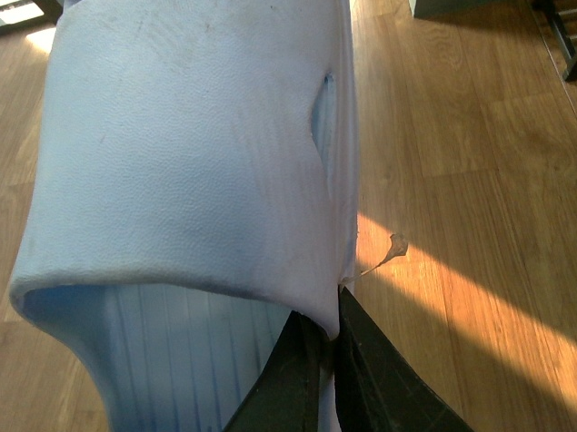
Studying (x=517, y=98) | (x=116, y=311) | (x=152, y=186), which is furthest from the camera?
(x=517, y=98)

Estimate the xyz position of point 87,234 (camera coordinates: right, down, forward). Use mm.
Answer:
(-36, 3, 65)

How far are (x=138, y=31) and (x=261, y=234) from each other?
0.052 metres

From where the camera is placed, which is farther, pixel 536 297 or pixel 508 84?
pixel 508 84

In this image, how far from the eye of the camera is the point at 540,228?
1.541 ft

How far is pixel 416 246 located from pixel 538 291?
150mm

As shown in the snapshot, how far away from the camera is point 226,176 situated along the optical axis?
68 millimetres

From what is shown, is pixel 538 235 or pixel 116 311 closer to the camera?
pixel 116 311

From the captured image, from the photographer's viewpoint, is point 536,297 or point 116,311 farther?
point 536,297

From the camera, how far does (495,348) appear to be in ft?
1.366

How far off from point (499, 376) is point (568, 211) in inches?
9.34

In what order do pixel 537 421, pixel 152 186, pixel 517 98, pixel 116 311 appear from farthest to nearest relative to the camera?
pixel 517 98 → pixel 537 421 → pixel 116 311 → pixel 152 186

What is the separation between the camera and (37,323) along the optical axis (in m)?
0.086

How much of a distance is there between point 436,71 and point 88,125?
26.36 inches

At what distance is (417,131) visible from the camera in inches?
22.88

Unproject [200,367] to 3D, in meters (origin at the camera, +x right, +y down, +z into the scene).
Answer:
(-0.029, 0.050, 0.119)

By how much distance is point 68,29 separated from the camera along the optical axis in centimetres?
8.5

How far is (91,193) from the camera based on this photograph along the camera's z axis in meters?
0.067

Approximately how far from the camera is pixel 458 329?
1.428 feet

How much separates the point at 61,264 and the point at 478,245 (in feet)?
1.664

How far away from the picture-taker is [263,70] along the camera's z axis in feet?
0.256

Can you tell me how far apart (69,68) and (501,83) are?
2.179 ft

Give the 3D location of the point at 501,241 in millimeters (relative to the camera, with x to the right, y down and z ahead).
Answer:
(280, 34, 473)
